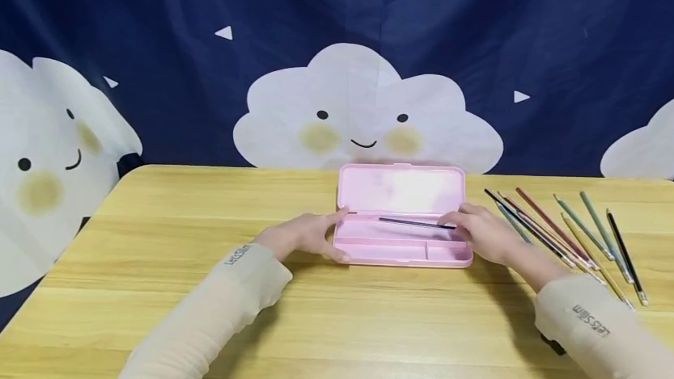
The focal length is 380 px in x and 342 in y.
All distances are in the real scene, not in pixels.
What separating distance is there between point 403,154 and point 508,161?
183mm

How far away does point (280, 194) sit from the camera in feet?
2.119

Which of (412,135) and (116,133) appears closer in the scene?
(412,135)

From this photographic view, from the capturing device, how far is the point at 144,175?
703 mm

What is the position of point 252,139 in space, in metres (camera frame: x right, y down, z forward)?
(-0.143, -0.095, 0.662)

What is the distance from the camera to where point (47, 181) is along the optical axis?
1.861 ft

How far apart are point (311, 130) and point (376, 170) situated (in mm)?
132

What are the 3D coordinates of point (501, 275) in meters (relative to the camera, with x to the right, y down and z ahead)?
(0.228, 0.133, 0.517)

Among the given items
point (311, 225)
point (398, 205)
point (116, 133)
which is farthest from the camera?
point (116, 133)

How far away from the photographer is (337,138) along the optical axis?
2.098 feet

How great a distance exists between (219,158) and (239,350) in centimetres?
37.6

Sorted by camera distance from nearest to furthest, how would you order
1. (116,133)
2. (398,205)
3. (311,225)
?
(311,225) < (398,205) < (116,133)

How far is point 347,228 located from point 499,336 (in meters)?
0.256

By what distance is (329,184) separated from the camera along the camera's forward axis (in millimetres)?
666

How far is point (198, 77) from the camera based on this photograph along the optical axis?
57.6 centimetres

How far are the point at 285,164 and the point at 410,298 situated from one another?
1.122 feet

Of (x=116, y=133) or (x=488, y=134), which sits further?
(x=116, y=133)

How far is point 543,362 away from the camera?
0.428m

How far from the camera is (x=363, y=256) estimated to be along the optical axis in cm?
53.4

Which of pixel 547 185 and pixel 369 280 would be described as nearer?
pixel 369 280

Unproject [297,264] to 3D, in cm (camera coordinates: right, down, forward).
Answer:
(-5.6, 11.9, 55.4)

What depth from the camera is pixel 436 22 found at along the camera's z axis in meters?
0.469

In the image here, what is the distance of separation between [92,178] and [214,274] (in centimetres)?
39.2
